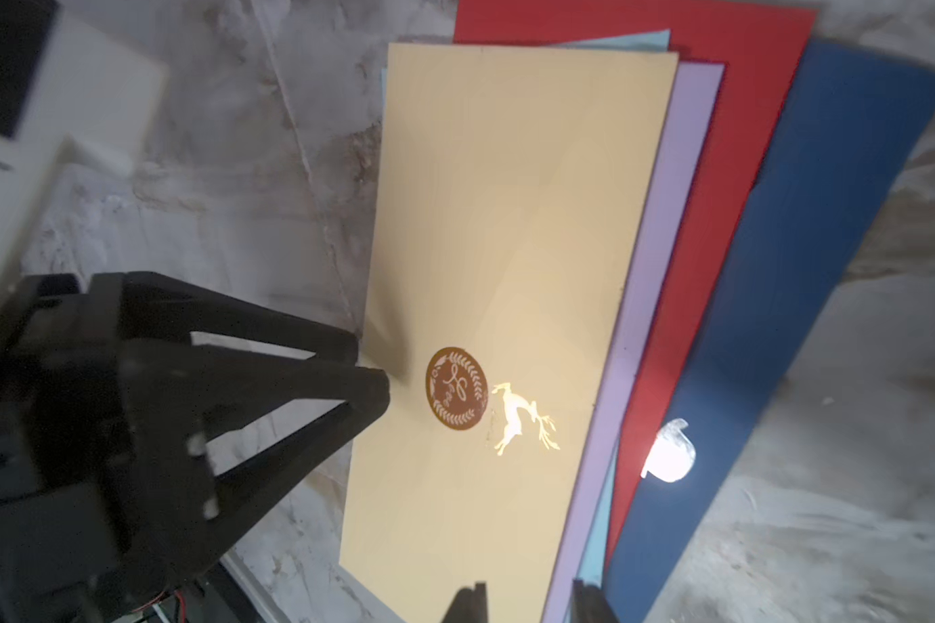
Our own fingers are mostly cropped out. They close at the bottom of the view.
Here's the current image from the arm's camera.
the yellow envelope at pixel (x=523, y=134) left/right from fingers = left by 0.4cm
the red envelope at pixel (x=753, y=38) side relative to gripper (left/right) = right
the yellow envelope at pixel (x=523, y=134) depth along approach from the fingertips = 10.7cm
